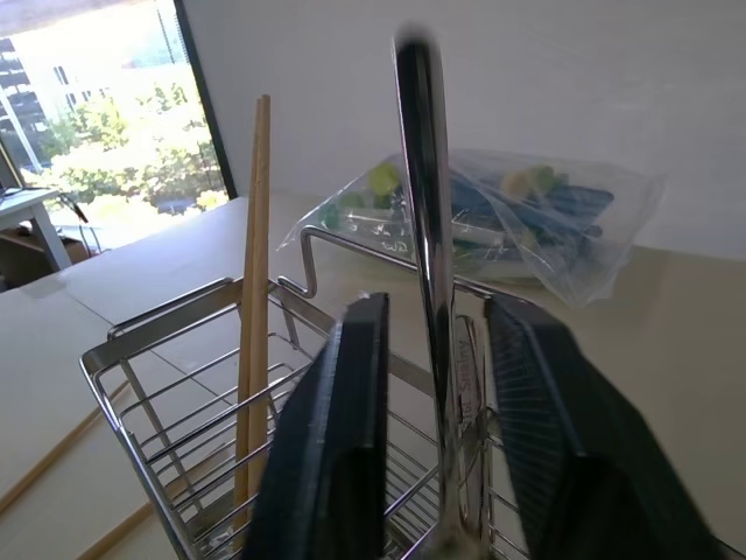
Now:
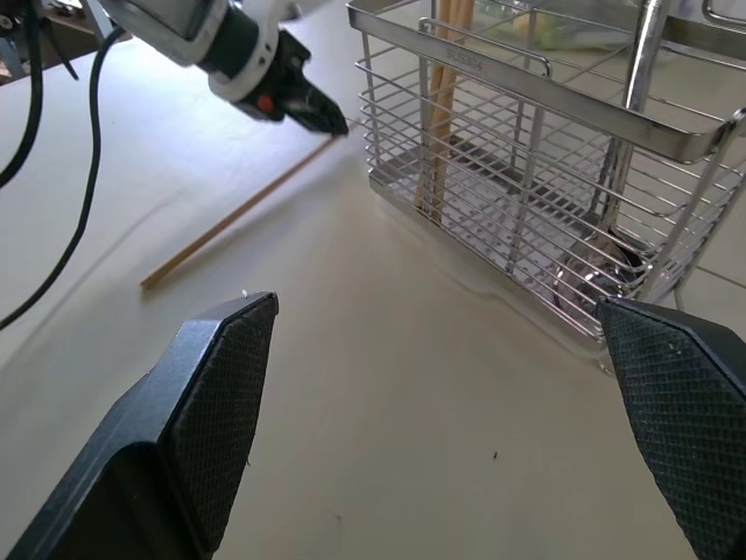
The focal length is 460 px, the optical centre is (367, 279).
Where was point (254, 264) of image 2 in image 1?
out of view
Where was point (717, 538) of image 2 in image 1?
on the gripper
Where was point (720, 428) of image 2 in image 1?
on the gripper
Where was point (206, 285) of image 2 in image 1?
out of view
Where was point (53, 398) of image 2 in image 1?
out of view
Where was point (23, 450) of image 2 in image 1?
out of view
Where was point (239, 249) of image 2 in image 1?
out of view
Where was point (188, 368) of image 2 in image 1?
on the gripper
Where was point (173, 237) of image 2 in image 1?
out of view
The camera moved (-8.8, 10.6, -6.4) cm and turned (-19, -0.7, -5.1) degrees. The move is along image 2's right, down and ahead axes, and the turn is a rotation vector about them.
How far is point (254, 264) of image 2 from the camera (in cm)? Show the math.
Same point in image 1: out of view, so can't triangulate
Estimated depth ≈ 32.6 cm
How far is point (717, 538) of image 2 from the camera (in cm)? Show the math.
Same point in image 1: it moves with the camera, so can't triangulate
Estimated depth ≈ 6.5 cm
